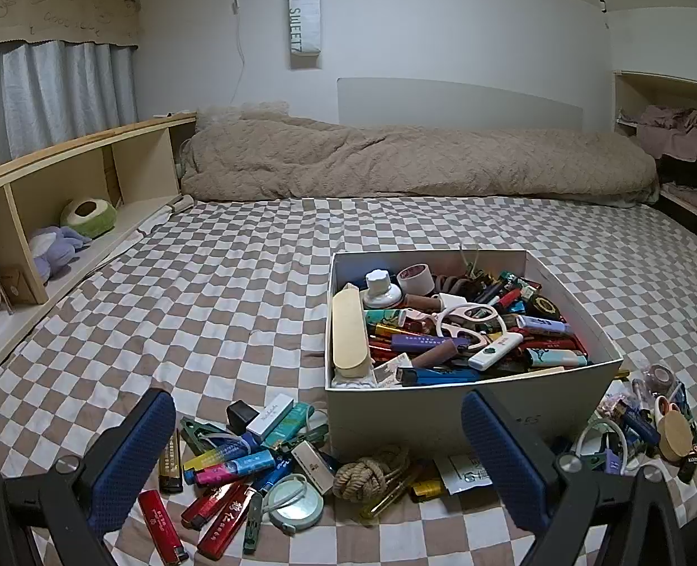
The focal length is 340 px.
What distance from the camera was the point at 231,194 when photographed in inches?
40.76

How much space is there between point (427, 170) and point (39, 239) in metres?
1.130

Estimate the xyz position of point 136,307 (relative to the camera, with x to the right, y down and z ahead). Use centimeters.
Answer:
(-37.5, 4.1, 52.6)

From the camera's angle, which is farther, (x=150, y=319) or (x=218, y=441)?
(x=150, y=319)

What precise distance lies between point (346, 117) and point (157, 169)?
749 millimetres

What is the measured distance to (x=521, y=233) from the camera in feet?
2.731

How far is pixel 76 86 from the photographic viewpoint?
74.2 centimetres

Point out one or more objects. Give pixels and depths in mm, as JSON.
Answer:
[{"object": "purple plush toy", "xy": [53, 253], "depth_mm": 533}, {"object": "wooden shelf", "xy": [56, 178], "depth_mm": 687}, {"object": "brown-and-white checkered bed sheet", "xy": [218, 273], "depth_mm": 653}, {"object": "beige quilt", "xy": [403, 161], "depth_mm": 1091}]

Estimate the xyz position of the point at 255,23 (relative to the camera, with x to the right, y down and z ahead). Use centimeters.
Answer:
(-34.1, -104.8, 105.0)

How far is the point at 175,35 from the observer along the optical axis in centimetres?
103.3

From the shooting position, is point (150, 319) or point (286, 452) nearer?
point (286, 452)

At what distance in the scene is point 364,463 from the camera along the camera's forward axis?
265mm

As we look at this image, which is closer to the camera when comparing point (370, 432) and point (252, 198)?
point (370, 432)

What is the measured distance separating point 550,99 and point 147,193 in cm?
172.0

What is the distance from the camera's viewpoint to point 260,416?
0.335 metres

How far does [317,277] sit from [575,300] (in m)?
0.451

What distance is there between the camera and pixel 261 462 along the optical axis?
284 millimetres

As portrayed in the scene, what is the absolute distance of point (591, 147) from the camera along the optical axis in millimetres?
1096
